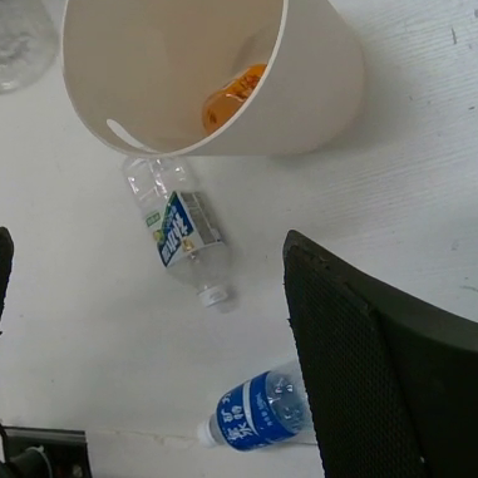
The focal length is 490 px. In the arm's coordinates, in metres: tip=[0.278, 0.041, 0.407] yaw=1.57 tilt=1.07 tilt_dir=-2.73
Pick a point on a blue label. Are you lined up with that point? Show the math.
Blue label: pixel (249, 422)
Going straight down, the gripper lands at: (403, 218)
Offset right in the image ~ -0.134 m
Offset up in the image ~ -0.207 m
Image right, in the arm's axes = (cos(yaw), sin(yaw)) = (cos(1.57), sin(1.57)) = (0.001, 1.000)
Image up, in the arm's axes = (-sin(yaw), cos(yaw)) = (-1.000, 0.001)
Move = offset right * image right + offset up * image up = -0.134 * (0.001, 1.000) + (-0.207) * (-1.000, 0.001) = (0.207, -0.134) m
New position = tip + move = (0.278, 0.041) + (0.207, -0.134) = (0.485, -0.093) m
Distance to move = sqrt(0.207**2 + (-0.134)**2) = 0.247 m
Lined up (within 0.02 m)? 0.247 >= 0.02, so no
